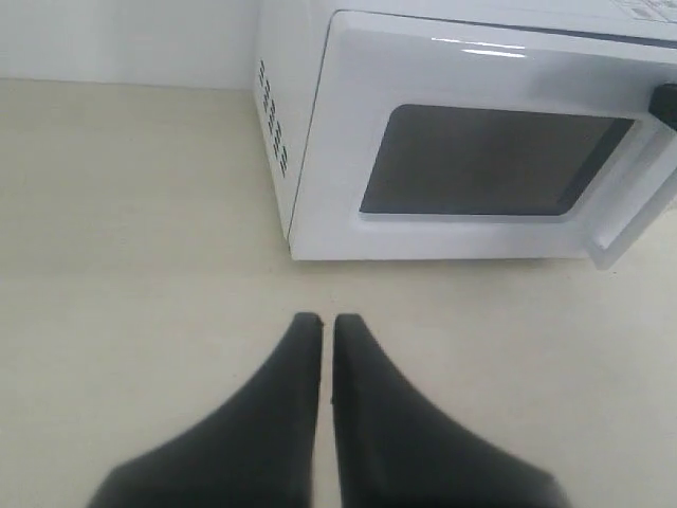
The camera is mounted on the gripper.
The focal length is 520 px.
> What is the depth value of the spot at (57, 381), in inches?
16
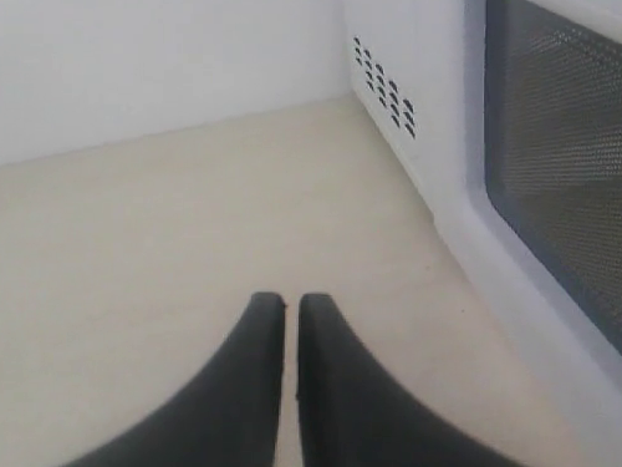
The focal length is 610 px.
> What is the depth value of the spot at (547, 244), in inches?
11
